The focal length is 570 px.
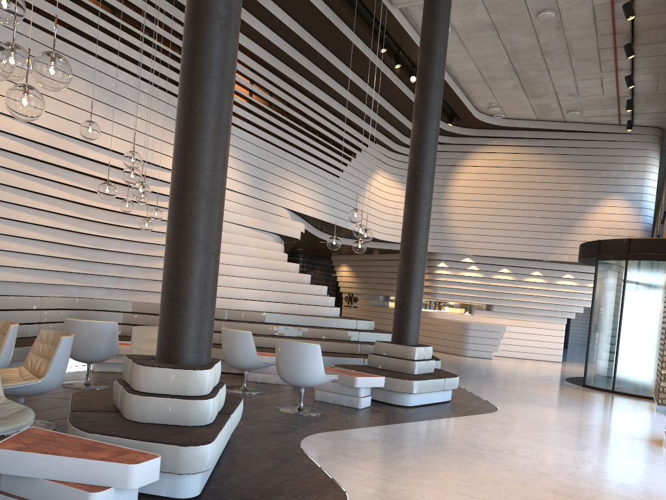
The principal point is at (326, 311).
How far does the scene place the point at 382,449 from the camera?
193 inches

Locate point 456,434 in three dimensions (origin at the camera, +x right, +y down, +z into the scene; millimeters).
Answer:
(1306, 1224, 5735)

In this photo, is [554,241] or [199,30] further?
[554,241]

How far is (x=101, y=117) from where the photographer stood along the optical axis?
23.7 ft

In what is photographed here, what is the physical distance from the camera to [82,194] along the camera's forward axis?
741 centimetres

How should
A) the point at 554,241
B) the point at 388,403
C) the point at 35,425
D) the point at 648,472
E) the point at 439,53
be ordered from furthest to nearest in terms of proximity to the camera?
the point at 554,241 → the point at 439,53 → the point at 388,403 → the point at 648,472 → the point at 35,425

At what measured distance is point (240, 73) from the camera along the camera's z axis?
9.69 meters

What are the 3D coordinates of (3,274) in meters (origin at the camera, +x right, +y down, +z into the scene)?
(-3.80, -0.44, 6.75)

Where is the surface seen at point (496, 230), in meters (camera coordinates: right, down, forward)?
(4.47, -2.15, 15.05)

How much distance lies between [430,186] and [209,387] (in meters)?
4.97

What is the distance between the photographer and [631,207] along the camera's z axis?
14200 mm

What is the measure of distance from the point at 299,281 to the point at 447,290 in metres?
7.11

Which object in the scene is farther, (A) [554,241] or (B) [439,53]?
(A) [554,241]

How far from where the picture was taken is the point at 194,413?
3633 millimetres

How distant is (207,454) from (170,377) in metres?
0.61

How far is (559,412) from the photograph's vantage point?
7.66 m

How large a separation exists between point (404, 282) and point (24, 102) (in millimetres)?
5687

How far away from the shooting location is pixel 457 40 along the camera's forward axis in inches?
414

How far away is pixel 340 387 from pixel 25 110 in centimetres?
479

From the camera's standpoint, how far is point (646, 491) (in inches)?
172

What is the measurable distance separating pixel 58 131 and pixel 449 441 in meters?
5.62

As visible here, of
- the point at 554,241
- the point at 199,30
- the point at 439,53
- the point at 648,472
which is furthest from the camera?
the point at 554,241

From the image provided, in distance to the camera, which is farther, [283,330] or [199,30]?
[283,330]
